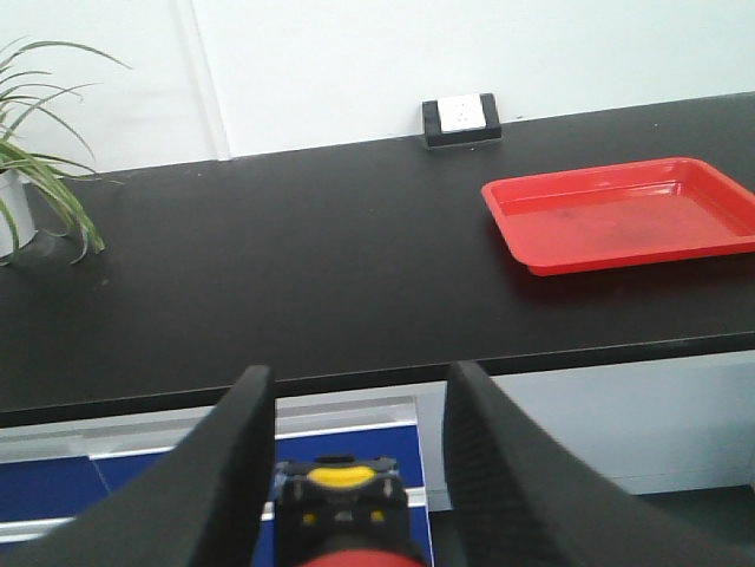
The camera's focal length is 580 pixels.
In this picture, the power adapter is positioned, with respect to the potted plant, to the right.
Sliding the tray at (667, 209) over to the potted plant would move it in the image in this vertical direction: up.
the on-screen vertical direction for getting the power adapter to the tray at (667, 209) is down
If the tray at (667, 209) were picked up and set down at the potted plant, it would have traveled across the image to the left.
